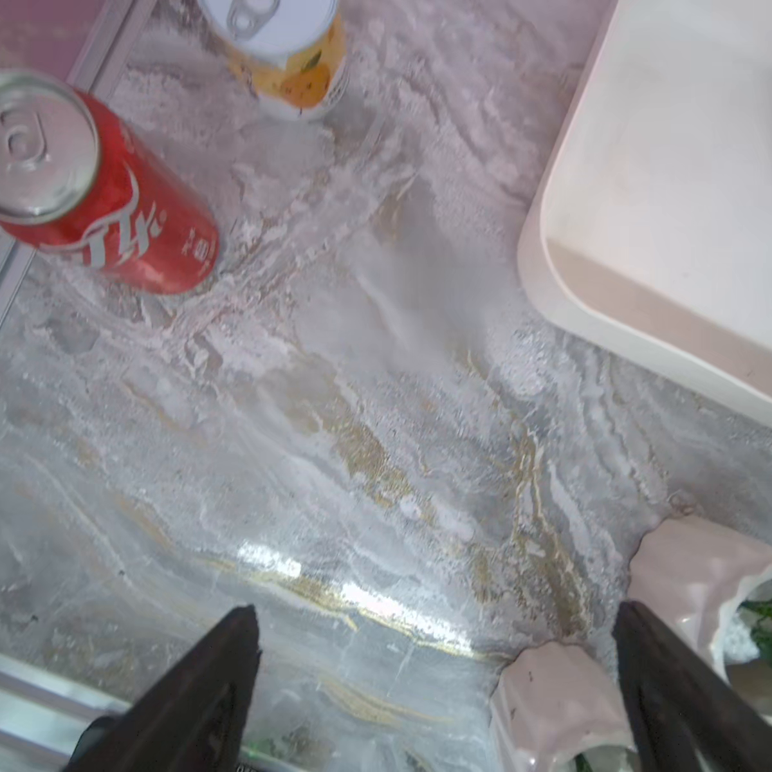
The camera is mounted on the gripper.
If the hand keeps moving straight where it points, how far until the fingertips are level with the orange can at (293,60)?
220 millimeters
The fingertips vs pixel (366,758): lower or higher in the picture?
Higher
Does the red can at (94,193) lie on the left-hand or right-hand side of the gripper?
Left
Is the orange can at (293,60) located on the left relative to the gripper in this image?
Yes
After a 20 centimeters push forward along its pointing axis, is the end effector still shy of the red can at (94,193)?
No
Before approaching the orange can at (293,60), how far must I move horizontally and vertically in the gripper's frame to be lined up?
Left 79 millimeters, up 127 millimeters
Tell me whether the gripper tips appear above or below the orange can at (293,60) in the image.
Below
